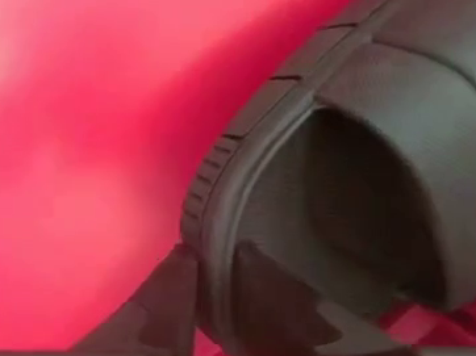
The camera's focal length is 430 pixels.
To line the gripper up with the black slide seen at (470, 130), it should move six centimetres to the right and three centimetres up.
